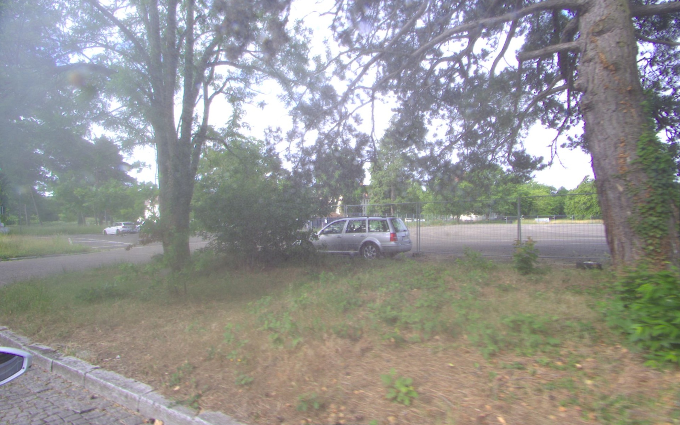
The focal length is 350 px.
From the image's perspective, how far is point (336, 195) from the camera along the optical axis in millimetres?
8809

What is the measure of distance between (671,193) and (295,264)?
24.5 feet

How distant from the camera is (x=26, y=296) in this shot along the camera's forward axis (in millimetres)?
5897

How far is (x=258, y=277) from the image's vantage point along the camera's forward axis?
8.12m

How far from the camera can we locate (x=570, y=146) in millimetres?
11155

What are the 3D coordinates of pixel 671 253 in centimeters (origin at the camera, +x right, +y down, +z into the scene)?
(398, 40, 417)

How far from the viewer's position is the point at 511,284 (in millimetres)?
6021

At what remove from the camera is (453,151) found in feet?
37.3

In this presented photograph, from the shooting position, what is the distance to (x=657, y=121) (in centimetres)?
464

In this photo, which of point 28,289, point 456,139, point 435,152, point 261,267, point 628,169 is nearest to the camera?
point 628,169

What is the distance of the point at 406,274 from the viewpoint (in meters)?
6.47

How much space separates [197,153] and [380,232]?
5884mm

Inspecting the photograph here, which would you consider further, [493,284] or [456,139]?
[456,139]

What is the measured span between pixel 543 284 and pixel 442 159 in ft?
25.2

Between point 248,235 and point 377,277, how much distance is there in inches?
146

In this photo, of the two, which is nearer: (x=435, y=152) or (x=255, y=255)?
(x=255, y=255)

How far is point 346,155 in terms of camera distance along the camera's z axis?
923 centimetres

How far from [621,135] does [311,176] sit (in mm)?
6077

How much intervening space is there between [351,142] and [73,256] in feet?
44.0

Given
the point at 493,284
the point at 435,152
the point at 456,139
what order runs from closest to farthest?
the point at 493,284 < the point at 456,139 < the point at 435,152

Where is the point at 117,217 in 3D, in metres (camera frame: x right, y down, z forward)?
(-3.03, -0.01, 4.73)

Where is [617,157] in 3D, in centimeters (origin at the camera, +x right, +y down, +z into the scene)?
(366, -78, 460)

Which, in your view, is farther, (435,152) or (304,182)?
(435,152)
